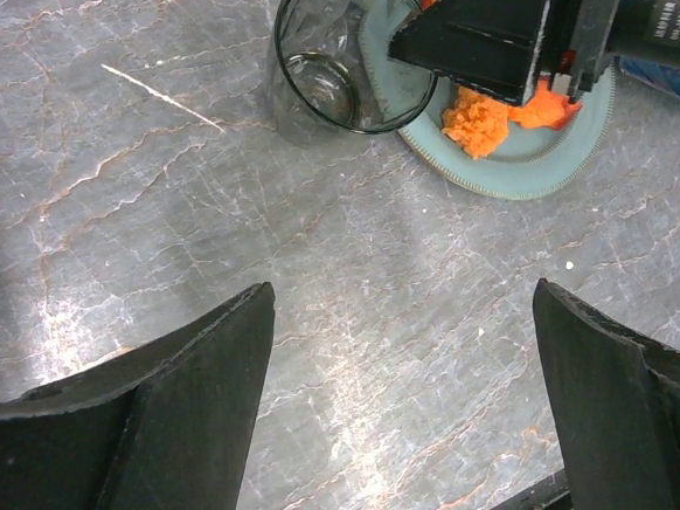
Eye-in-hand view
The teal plate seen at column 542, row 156 is positioned to the gripper's right.
The teal plate sits 38cm from the camera.
